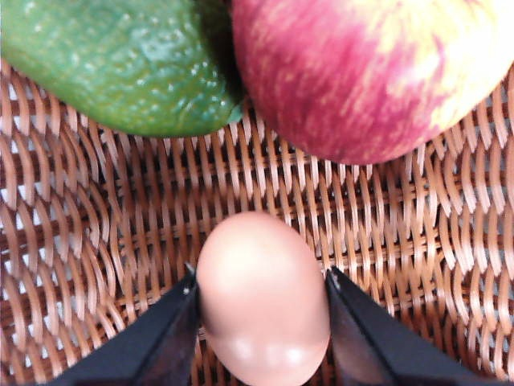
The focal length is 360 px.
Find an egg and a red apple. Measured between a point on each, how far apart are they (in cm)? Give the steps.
Egg: pixel (265, 303), depth ≈ 10.3 cm
Red apple: pixel (357, 80), depth ≈ 7.4 cm
Offset across the image ≈ 5.7 cm
Depth offset = 10.3 - 7.4 = 2.9 cm
Straight-line distance = sqrt(offset across the image^2 + depth offset^2) = sqrt(5.7^2 + 2.9^2) = 6.4 cm
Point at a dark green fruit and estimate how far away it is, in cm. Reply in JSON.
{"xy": [147, 67], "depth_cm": 9.5}
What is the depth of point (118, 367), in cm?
7.2
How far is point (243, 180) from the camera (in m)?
0.144
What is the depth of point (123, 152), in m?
0.144
